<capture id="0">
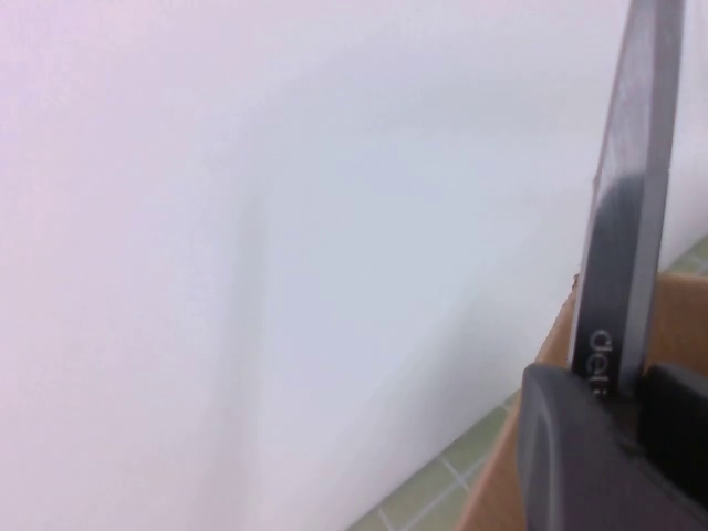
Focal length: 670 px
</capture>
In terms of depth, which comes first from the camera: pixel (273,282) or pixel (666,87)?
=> pixel (666,87)
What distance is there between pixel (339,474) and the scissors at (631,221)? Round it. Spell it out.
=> twelve inches
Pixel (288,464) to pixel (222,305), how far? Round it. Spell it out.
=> five inches
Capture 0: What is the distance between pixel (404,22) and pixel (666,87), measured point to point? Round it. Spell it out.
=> six inches
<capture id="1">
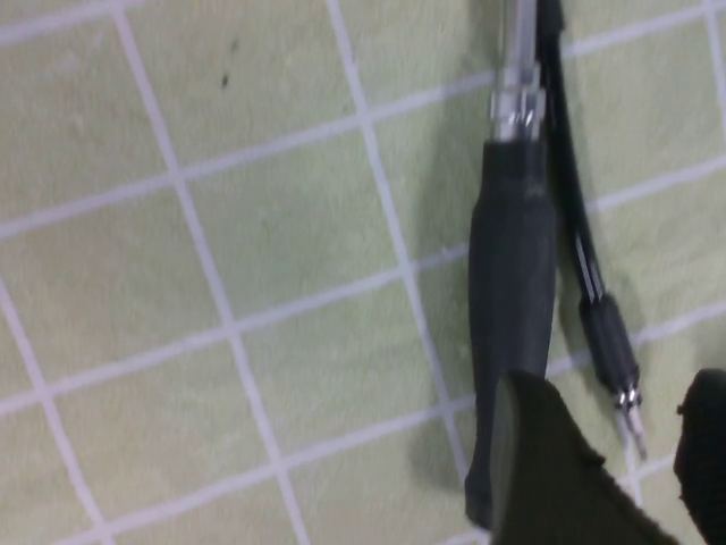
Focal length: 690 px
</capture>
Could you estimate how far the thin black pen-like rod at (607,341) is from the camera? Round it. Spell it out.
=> seven inches
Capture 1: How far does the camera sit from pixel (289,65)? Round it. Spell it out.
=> seven inches
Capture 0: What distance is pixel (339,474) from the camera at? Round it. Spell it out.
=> fifteen inches
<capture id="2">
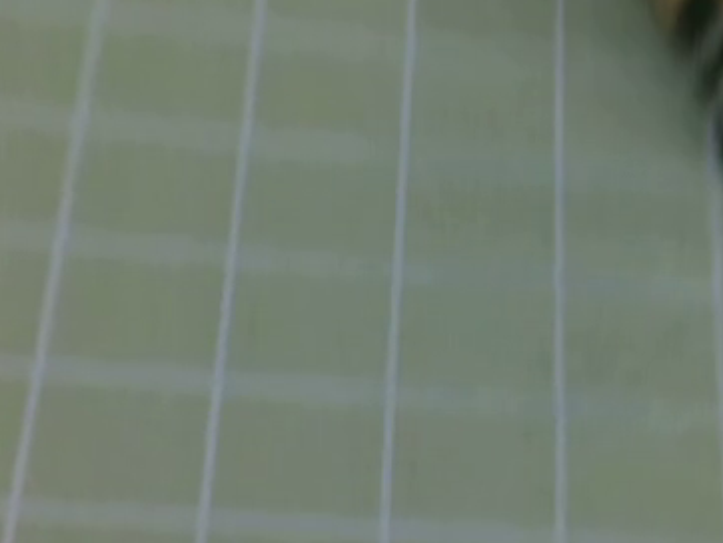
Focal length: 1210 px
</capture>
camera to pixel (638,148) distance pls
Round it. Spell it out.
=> fifteen inches
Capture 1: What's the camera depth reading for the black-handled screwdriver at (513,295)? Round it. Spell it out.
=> seven inches
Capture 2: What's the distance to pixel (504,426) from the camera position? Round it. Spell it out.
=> thirteen inches
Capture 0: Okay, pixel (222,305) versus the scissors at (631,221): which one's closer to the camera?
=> the scissors at (631,221)
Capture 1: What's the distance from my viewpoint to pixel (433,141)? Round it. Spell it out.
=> seven inches
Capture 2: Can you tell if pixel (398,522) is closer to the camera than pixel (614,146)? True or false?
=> true
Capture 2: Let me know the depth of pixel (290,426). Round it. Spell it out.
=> thirteen inches
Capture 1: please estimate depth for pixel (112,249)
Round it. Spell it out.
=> seven inches
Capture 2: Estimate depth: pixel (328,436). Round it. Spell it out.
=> thirteen inches
